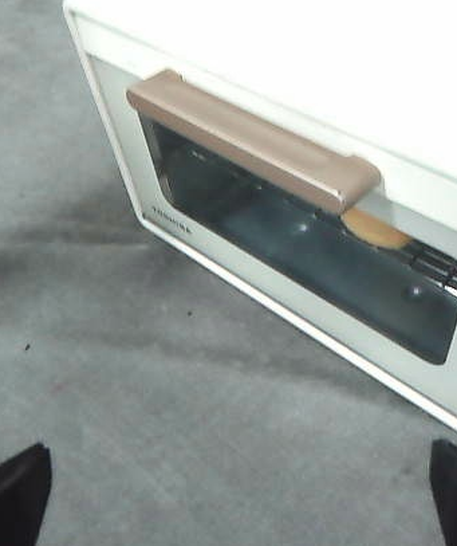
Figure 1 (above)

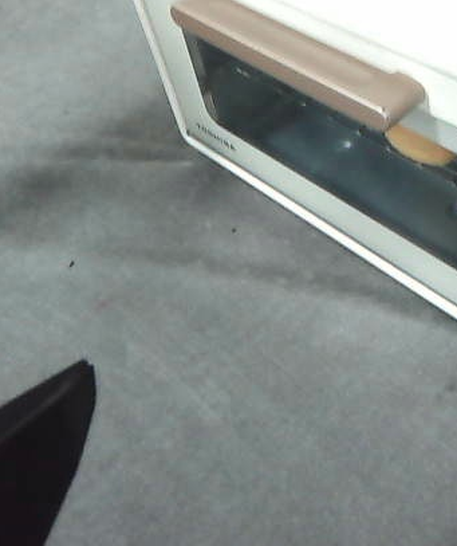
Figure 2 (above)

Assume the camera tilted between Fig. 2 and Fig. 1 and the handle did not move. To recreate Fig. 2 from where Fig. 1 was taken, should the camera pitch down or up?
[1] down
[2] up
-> 1
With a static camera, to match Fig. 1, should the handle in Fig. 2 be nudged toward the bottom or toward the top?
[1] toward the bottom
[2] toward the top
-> 1
